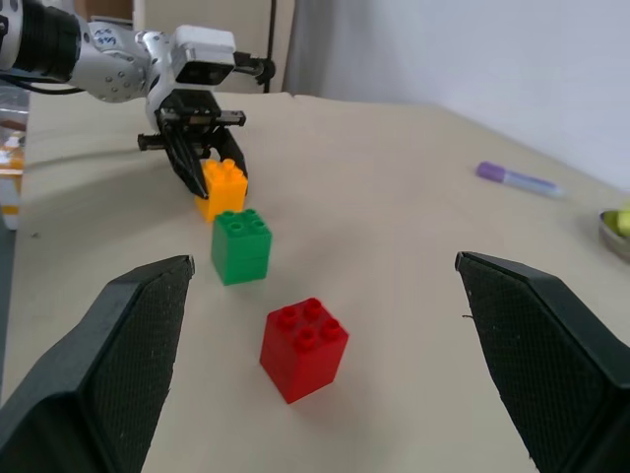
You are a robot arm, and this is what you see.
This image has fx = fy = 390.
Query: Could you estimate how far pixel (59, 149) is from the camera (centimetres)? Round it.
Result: 39 centimetres
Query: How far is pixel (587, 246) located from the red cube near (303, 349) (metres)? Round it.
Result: 0.39 metres
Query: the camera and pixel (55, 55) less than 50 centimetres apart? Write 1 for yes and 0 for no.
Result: 1
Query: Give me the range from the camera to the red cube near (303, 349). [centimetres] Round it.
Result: 18 centimetres
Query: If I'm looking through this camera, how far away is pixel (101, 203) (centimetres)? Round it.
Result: 32 centimetres
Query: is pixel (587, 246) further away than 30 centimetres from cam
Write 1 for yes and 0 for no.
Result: 1
